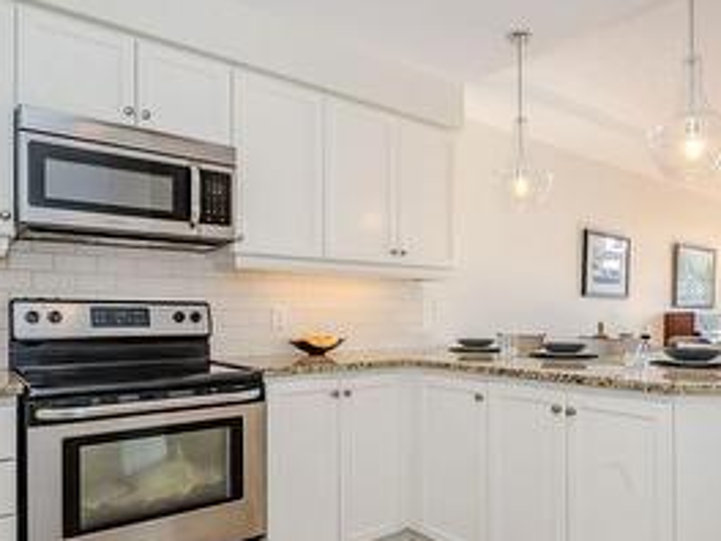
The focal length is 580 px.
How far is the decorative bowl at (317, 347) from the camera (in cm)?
283.4
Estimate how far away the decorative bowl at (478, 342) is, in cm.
326.6
